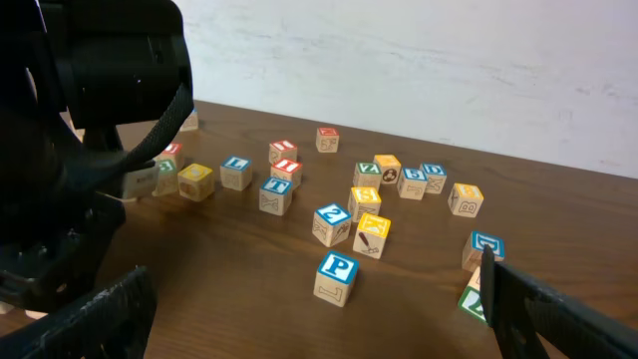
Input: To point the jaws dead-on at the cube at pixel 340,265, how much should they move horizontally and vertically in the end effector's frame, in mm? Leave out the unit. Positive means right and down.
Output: (20, 113)
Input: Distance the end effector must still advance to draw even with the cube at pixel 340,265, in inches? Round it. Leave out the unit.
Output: 6
